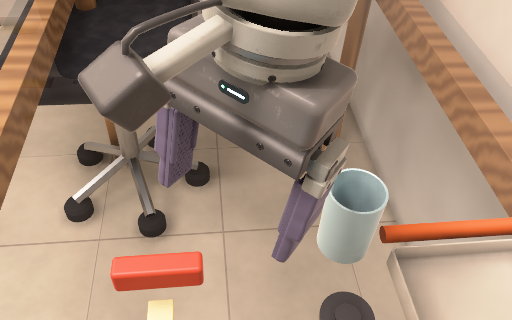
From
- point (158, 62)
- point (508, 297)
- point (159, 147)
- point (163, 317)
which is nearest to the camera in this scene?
point (158, 62)

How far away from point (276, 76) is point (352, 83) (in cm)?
4.7

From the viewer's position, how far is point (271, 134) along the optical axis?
0.779 feet

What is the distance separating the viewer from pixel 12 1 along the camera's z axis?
2436 mm

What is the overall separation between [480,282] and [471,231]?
0.064 metres

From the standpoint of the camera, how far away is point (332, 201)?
1.605 feet

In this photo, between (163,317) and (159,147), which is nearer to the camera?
(159,147)

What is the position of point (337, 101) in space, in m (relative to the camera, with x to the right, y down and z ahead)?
(0.041, -0.029, 0.226)

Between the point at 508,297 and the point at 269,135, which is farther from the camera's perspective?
the point at 508,297

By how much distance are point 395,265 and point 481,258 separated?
12.4 cm

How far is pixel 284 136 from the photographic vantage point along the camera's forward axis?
23.1cm

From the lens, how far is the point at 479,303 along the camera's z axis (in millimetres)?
516

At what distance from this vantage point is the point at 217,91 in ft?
0.787

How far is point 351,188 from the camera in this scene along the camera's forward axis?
541mm

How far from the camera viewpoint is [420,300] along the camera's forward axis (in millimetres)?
515

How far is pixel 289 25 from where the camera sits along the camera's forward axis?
20.1 centimetres

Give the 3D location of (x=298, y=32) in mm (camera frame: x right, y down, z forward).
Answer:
(19, -56, 200)

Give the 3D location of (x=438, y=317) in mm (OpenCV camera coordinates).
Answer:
(201, 174, 502)

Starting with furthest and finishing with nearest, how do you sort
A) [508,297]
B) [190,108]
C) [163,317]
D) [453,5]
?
1. [453,5]
2. [508,297]
3. [163,317]
4. [190,108]

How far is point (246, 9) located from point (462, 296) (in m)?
0.462

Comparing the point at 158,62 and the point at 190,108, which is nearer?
the point at 158,62

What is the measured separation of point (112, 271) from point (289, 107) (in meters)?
0.328
